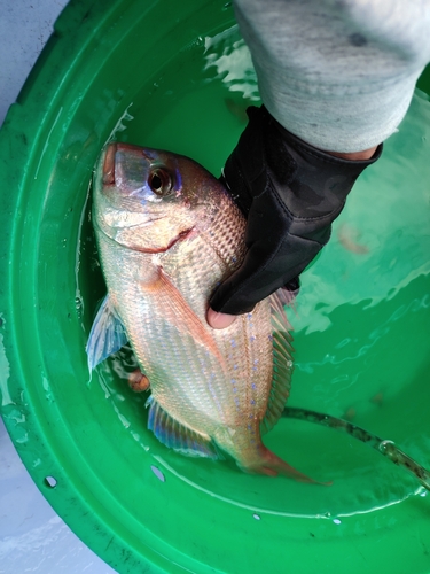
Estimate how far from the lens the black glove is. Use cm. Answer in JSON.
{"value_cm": 52.8}
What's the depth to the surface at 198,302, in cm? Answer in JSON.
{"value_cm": 63.9}
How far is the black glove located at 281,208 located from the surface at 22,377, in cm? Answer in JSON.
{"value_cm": 24.8}
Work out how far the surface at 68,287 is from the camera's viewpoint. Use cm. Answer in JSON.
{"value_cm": 66.5}
